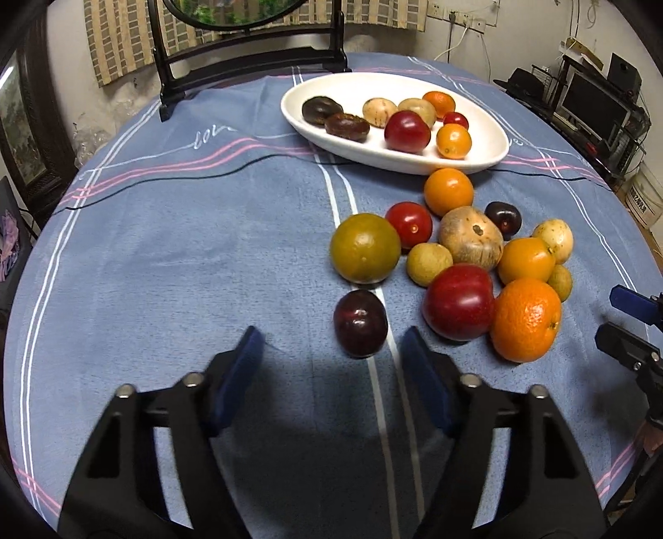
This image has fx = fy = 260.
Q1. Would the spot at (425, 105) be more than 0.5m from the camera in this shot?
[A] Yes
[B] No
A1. [B]

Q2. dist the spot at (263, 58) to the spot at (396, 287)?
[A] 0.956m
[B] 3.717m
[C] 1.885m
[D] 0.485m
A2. [D]

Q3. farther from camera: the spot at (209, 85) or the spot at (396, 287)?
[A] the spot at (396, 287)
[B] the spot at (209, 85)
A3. [B]

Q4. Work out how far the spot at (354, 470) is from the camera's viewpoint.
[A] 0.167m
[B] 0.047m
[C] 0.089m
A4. [C]

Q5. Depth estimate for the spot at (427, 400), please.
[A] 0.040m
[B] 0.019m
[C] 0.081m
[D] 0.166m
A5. [C]

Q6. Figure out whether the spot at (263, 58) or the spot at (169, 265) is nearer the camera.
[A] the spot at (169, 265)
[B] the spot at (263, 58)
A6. [A]

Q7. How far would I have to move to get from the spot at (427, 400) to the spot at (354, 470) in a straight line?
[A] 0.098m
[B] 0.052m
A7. [B]

